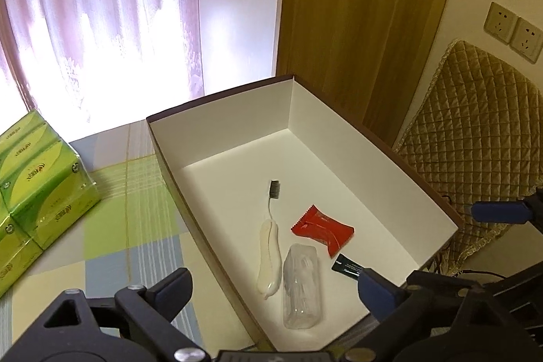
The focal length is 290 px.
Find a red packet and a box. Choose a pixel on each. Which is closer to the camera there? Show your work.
Red packet: at (317, 226), depth ≈ 36.8 cm
Box: at (222, 146), depth ≈ 45.6 cm
Compare the depths: 36.8 < 45.6
Closer: red packet
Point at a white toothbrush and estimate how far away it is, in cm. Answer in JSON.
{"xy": [269, 275], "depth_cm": 34.4}
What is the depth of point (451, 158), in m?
0.676
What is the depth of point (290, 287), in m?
0.296
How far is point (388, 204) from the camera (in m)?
0.373
